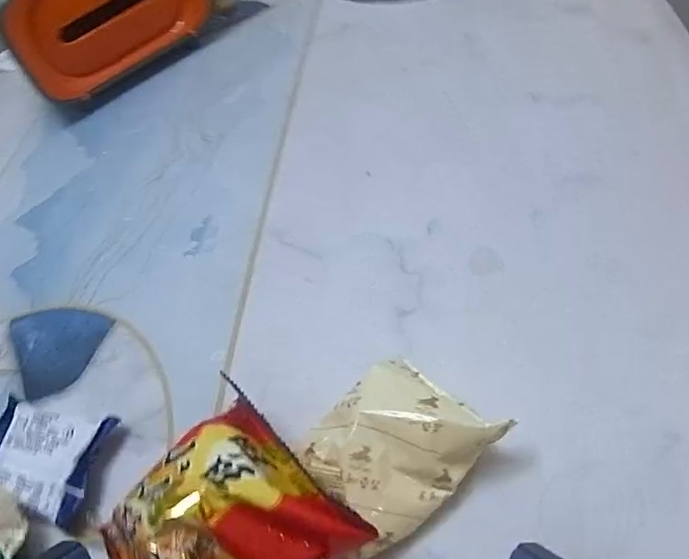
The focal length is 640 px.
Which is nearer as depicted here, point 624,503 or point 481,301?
point 624,503

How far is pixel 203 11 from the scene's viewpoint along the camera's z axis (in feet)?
1.849

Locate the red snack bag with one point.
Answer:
(221,519)

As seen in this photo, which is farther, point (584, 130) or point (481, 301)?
point (584, 130)

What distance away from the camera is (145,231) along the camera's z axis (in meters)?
0.416

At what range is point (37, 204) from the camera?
48.3 cm

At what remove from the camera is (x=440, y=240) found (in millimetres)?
345

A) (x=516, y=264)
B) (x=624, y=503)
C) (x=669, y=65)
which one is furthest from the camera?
(x=669, y=65)

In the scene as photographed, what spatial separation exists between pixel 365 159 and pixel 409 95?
7.5cm

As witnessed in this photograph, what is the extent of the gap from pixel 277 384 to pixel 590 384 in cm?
14.8

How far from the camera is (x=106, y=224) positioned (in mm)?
435

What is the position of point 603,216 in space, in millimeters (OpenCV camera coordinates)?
(141, -38, 331)

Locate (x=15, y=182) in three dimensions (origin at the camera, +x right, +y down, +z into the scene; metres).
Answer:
(-0.290, -0.097, 0.521)

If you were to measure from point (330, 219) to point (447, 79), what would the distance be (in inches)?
6.19

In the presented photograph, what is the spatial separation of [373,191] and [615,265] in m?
0.148

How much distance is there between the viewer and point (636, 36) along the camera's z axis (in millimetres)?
446

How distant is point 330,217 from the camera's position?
0.379 meters

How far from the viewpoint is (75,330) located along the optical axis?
37.2cm
